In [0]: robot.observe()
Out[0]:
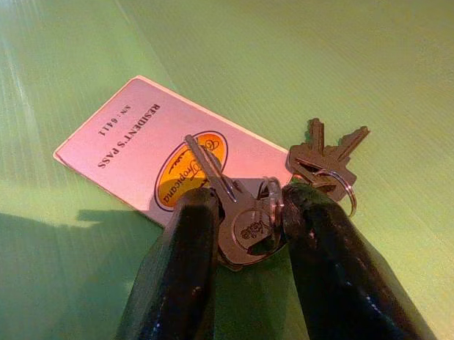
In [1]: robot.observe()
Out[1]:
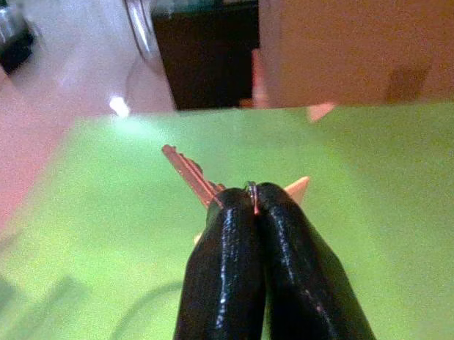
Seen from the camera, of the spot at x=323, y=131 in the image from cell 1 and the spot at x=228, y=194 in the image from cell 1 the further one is the spot at x=323, y=131 in the image from cell 1.
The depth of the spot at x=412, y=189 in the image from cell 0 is 12.7 cm.
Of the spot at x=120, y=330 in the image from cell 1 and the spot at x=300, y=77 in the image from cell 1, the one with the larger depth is the spot at x=300, y=77 in the image from cell 1.
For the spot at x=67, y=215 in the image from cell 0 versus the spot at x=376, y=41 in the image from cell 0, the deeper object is the spot at x=376, y=41 in the image from cell 0.
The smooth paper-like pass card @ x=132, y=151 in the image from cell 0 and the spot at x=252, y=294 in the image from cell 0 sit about 7.2 cm from each other.
